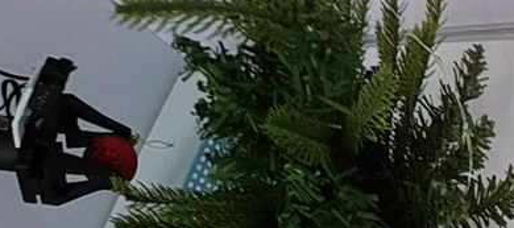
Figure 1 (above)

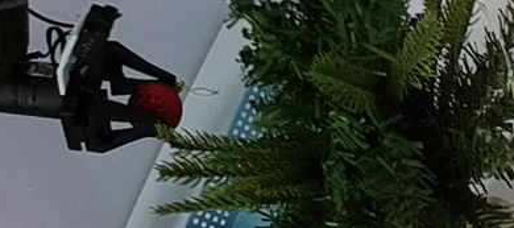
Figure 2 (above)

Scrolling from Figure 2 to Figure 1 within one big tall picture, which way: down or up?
up

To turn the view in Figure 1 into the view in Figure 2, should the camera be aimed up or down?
down

